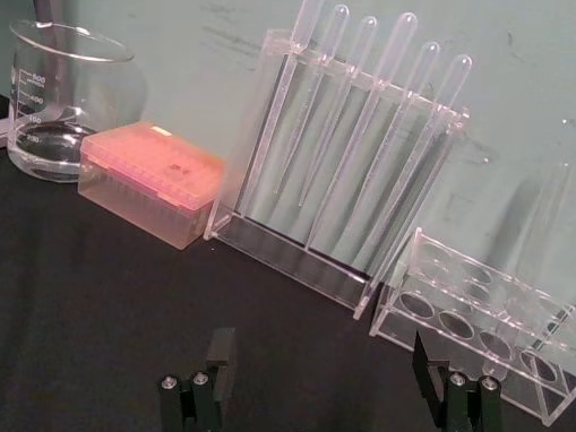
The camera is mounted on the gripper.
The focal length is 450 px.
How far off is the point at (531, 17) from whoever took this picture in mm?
312
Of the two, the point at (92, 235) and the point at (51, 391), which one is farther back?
point at (92, 235)
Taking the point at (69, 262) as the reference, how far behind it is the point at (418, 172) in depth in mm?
61
